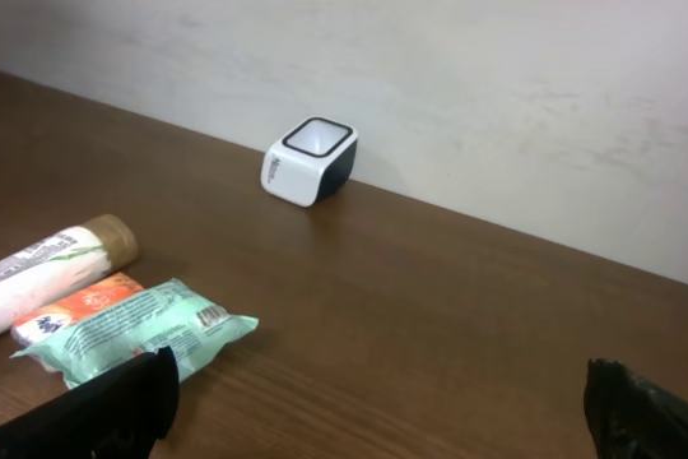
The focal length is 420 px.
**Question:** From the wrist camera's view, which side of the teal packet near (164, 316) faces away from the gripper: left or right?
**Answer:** Left.

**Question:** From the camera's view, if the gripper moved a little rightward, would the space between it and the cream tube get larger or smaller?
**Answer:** Larger.

